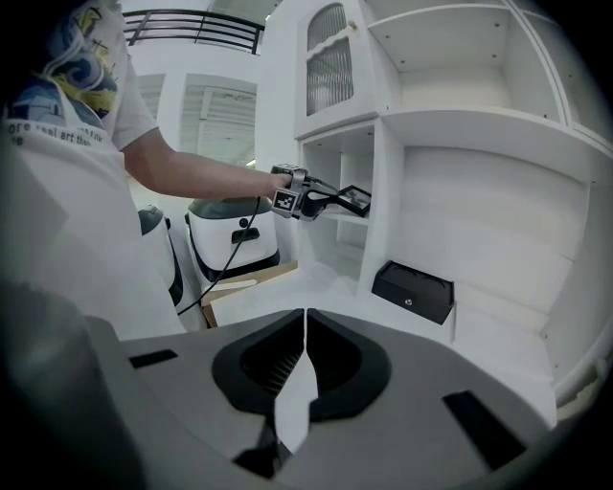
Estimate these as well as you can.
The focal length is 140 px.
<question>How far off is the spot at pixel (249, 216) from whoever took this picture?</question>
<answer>772 mm</answer>
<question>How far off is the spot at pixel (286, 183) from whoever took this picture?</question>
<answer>339 mm</answer>
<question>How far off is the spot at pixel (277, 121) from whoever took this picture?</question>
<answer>926 mm</answer>
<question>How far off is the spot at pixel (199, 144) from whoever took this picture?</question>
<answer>2560 mm</answer>
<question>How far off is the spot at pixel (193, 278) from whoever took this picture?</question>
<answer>1145 mm</answer>
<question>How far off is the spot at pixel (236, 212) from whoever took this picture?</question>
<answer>724 mm</answer>
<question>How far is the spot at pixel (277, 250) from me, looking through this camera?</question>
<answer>986 mm</answer>
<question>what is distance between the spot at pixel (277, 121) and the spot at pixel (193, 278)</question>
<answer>1547 mm</answer>
